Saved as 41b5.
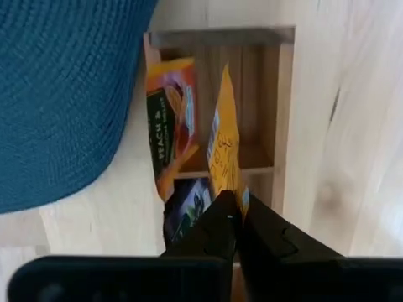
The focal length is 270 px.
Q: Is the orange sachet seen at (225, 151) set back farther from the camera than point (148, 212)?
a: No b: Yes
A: a: No
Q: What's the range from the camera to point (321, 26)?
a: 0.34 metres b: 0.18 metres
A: b: 0.18 metres
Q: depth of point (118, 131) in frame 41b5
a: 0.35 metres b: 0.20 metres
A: b: 0.20 metres
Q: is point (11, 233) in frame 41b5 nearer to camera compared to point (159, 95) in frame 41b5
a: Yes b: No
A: b: No
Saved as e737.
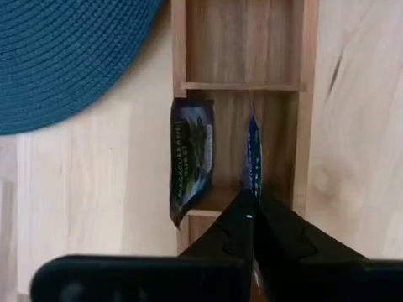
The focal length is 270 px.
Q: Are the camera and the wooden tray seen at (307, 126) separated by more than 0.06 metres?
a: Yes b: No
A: a: Yes
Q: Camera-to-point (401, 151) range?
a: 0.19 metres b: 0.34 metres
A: a: 0.19 metres
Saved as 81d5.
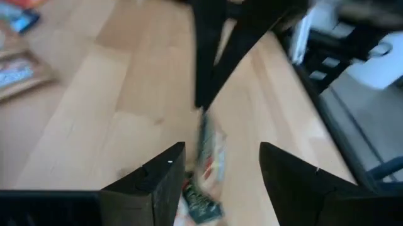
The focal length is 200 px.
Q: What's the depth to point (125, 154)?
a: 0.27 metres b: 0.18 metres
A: b: 0.18 metres
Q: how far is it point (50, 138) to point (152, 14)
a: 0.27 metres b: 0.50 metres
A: a: 0.27 metres
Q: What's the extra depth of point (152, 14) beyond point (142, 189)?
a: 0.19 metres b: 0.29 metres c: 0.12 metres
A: b: 0.29 metres
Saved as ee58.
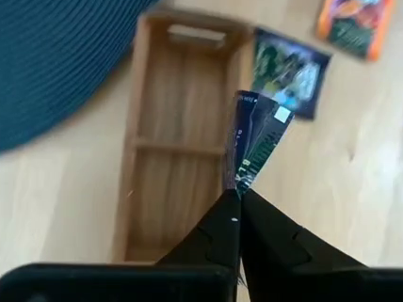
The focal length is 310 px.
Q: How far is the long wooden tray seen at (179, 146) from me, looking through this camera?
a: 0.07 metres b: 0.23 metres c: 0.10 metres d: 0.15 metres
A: b: 0.23 metres
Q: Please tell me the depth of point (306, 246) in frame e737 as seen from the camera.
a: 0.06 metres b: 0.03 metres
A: a: 0.06 metres
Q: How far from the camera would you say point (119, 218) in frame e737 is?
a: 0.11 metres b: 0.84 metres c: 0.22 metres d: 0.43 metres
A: c: 0.22 metres
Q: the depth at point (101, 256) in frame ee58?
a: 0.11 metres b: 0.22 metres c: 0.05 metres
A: b: 0.22 metres
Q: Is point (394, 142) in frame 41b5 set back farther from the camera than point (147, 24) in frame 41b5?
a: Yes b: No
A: a: Yes
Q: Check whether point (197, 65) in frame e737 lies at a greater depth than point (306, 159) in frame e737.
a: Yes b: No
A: a: Yes
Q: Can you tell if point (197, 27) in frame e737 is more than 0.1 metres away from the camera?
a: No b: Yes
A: b: Yes
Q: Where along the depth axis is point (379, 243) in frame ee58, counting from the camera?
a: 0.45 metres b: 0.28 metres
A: b: 0.28 metres
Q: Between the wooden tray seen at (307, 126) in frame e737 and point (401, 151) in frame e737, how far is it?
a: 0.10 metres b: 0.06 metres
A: a: 0.10 metres
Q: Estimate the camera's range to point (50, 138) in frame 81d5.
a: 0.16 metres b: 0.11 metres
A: a: 0.16 metres
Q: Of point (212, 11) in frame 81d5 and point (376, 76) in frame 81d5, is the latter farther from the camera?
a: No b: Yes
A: b: Yes
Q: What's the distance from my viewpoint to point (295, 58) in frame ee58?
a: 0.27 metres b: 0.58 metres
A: a: 0.27 metres
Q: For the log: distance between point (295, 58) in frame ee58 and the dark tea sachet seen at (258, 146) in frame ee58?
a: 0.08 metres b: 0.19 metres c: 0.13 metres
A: b: 0.19 metres
